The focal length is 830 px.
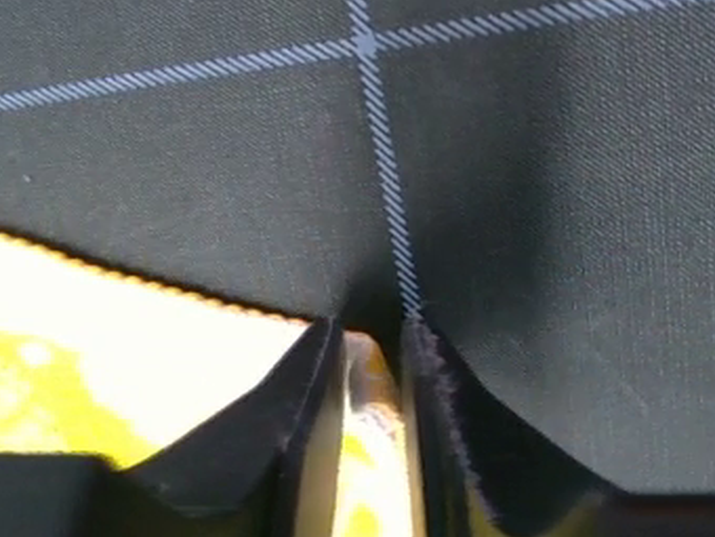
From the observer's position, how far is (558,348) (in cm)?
14.4

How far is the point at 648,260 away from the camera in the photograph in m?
0.133

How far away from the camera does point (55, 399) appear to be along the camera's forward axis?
172 mm

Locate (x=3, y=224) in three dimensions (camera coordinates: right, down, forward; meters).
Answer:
(-0.072, -0.009, 0.168)

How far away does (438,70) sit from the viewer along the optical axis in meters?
0.131

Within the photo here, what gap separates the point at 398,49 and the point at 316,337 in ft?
0.160

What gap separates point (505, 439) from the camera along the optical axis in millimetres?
94

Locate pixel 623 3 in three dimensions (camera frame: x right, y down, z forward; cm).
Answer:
(3.9, -3.9, 11.9)

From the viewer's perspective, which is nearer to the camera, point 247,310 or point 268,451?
point 268,451

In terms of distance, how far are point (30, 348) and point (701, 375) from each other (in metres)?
0.130

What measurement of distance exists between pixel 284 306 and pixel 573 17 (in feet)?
0.240

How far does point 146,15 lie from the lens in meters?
0.142

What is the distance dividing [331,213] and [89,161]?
4.8 cm

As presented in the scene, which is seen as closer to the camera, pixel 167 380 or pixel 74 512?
pixel 74 512

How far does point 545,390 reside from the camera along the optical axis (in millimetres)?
148

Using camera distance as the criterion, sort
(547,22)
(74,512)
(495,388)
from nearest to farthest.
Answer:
(74,512) < (547,22) < (495,388)

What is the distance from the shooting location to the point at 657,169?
0.127m

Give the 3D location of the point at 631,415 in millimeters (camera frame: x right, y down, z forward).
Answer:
(49, 26, 145)

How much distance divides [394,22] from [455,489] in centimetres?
7.9

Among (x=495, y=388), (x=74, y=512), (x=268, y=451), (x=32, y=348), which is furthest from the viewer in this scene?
(x=32, y=348)

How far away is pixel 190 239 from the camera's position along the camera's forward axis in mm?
157

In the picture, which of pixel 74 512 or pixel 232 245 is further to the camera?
pixel 232 245

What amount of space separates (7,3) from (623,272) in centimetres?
11.9
